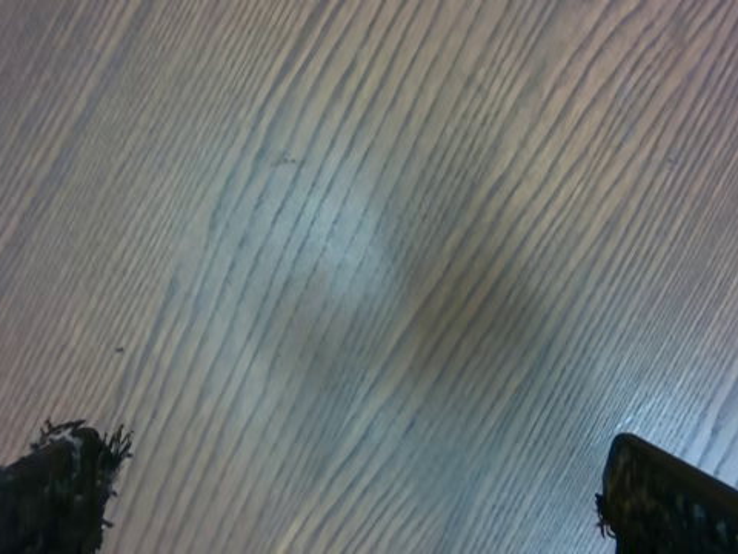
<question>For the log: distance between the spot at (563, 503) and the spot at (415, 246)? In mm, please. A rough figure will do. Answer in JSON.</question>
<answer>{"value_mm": 158}</answer>
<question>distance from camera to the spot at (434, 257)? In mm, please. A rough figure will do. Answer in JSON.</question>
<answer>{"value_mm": 265}</answer>
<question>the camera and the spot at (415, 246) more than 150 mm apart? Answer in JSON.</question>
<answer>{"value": true}</answer>
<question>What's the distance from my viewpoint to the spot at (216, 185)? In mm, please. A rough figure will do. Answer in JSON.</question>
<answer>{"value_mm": 268}</answer>
